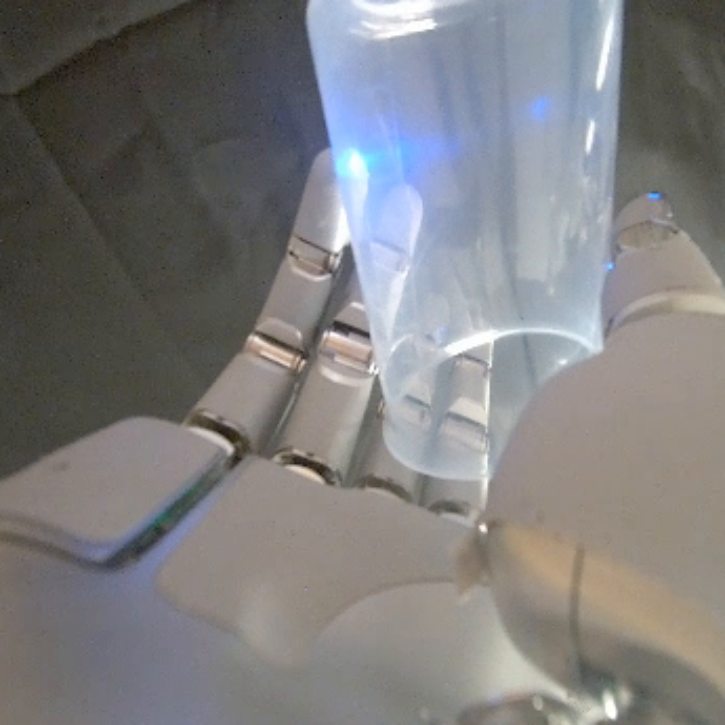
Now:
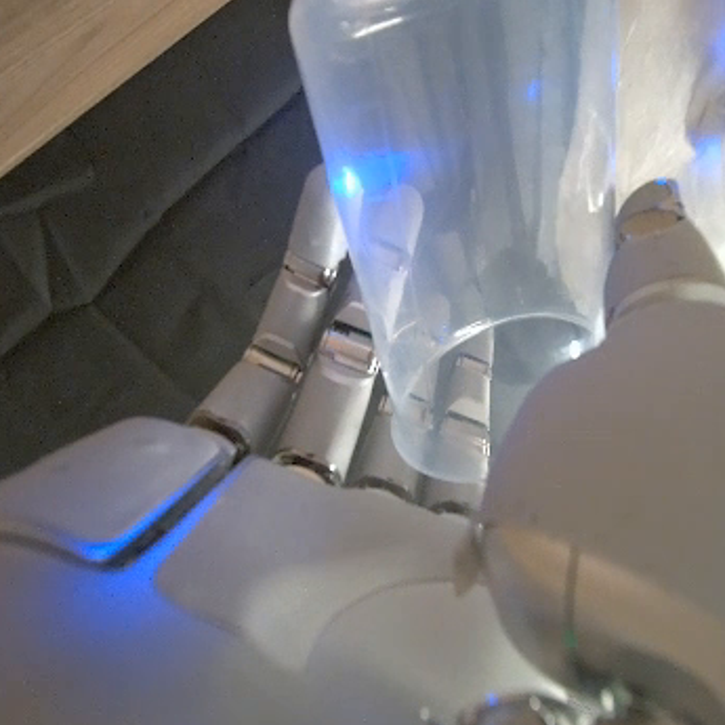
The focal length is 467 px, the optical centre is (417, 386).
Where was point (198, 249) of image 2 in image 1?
[153, 83]
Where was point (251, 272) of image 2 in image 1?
[205, 131]
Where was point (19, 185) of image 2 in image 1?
out of view
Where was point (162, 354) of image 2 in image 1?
[85, 183]
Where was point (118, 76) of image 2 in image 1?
out of view
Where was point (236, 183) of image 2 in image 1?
[212, 28]
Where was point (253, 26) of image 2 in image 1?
out of view
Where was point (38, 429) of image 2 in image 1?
out of view
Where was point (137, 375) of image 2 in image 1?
[50, 196]
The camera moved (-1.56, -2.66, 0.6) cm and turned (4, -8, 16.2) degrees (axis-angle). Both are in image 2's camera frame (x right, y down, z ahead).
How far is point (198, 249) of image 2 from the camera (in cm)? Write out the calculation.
Same point in image 1: (153, 83)
Lens distortion: small, but non-square pixels can throw off triangulation
Depth ~ 43.4 cm
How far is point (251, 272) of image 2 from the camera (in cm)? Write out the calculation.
Same point in image 1: (205, 131)
Lens distortion: small, but non-square pixels can throw off triangulation
Depth ~ 45.0 cm
